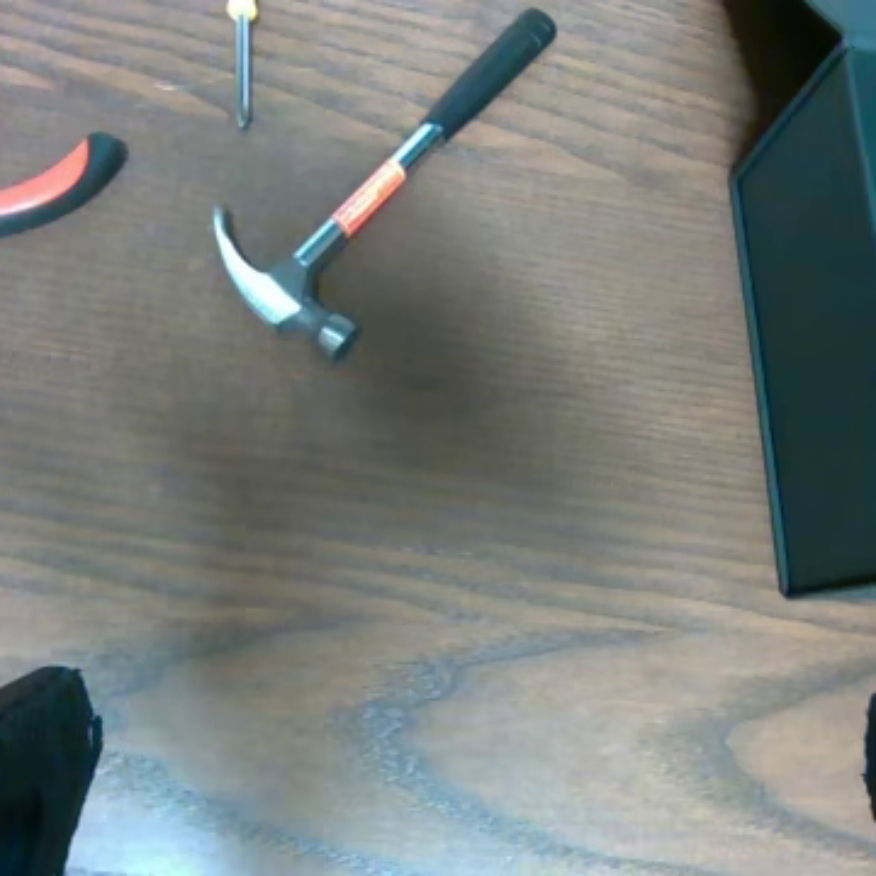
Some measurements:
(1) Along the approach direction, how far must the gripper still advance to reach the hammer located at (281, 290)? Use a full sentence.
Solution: Only counting the approach direction, the hammer located at (281, 290) is forward of the fingertip plane by 19.4cm.
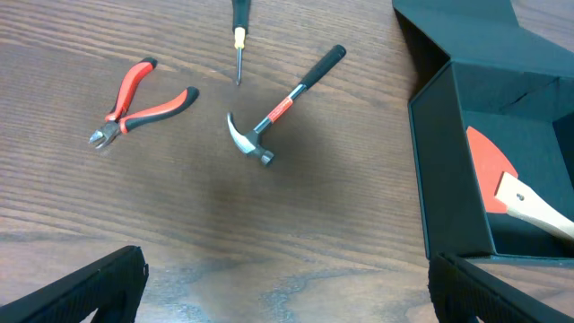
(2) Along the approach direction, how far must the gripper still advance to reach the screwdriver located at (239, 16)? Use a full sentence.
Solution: Only counting the approach direction, the screwdriver located at (239, 16) is forward of the fingertip plane by 31.8cm.
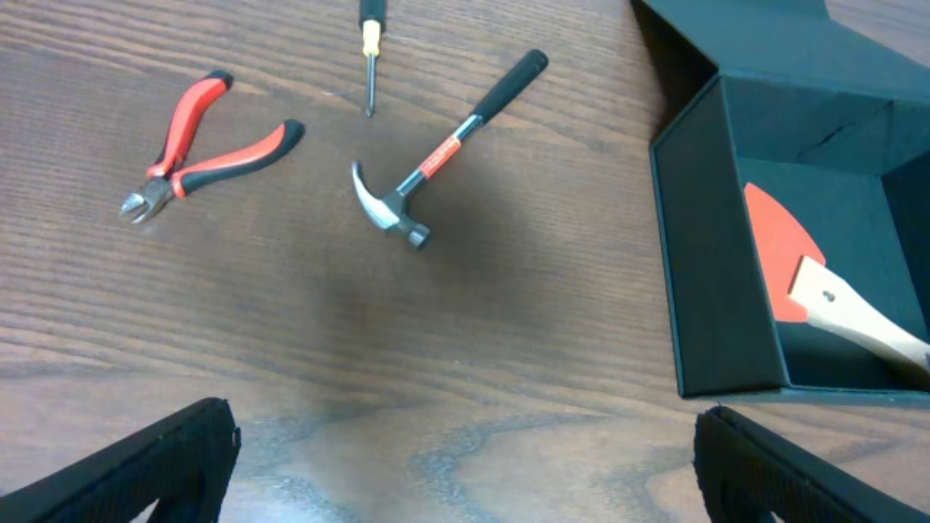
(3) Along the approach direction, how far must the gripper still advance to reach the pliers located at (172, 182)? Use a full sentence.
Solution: Only counting the approach direction, the pliers located at (172, 182) are forward of the fingertip plane by 19.0cm.
